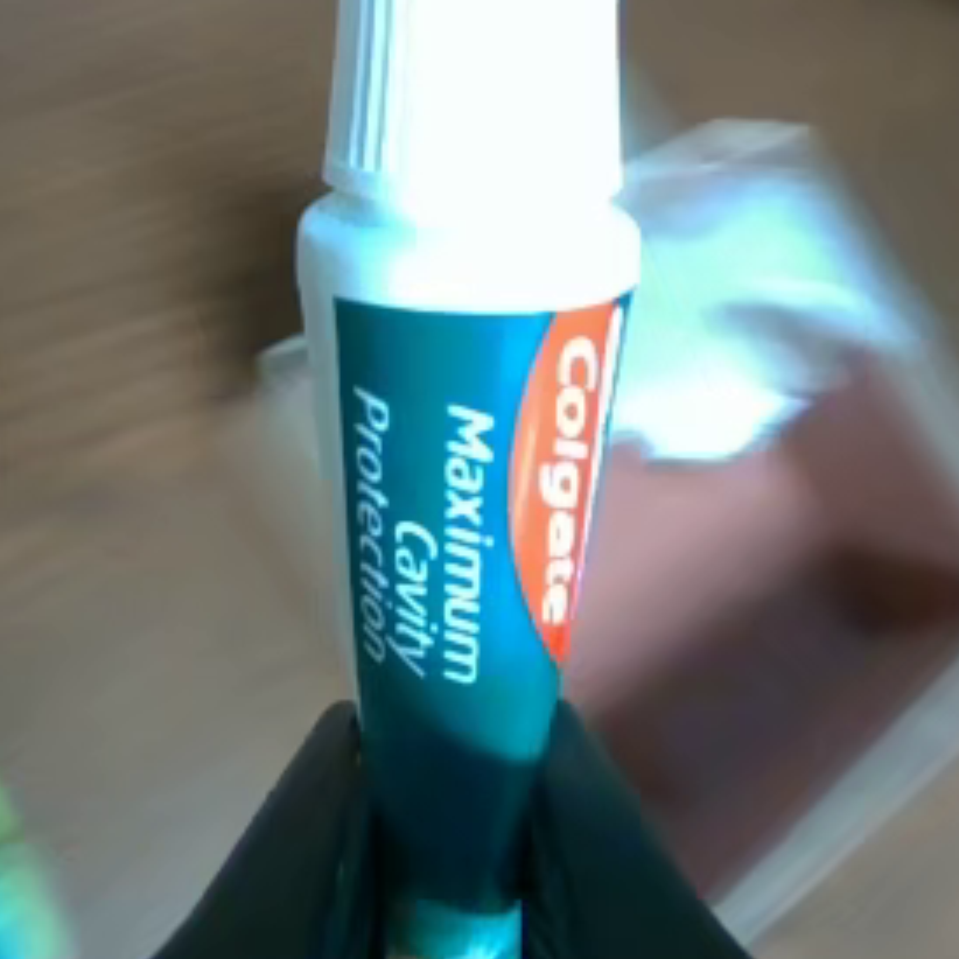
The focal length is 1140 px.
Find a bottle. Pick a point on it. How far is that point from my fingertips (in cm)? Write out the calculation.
Where the fingertips would meet: at (413, 758), depth ≈ 9.5 cm
Bottle: at (467, 236), depth ≈ 5.9 cm
Ahead = object depth − fingertip depth = 5.9 − 9.5 = -3.6 cm
Right of the fingertips ≈ 0.3 cm
Down from the fingertips ≈ -4.0 cm
Straight-line distance = √(ahead² + right² + down²) = √((-3.6)² + 0.3² + (-4.0)²) = 5.4 cm
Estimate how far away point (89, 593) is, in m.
0.36
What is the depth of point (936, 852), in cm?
43.3
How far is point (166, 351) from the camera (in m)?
0.39
